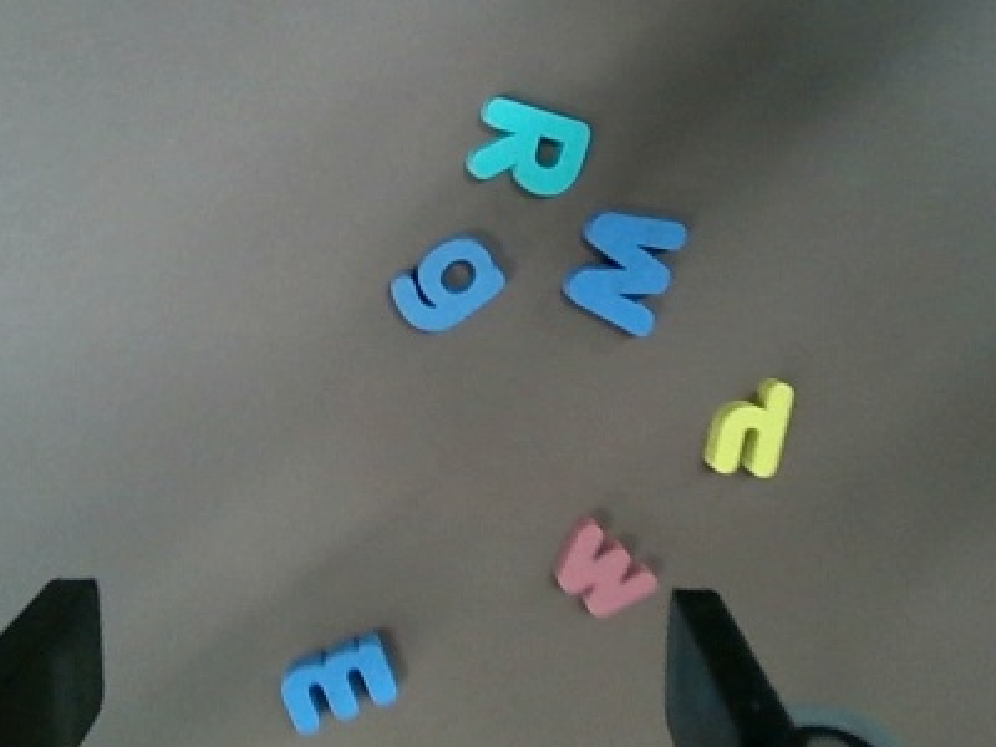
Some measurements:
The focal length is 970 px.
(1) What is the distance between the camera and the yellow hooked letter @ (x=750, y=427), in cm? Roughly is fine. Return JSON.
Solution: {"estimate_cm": 33}
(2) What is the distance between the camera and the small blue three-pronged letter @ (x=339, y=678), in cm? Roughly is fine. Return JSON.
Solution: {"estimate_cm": 33}
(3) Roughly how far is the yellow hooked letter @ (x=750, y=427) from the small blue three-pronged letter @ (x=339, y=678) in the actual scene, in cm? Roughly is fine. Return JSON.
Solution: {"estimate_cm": 16}
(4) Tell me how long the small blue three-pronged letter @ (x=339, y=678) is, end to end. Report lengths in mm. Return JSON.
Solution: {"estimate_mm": 39}
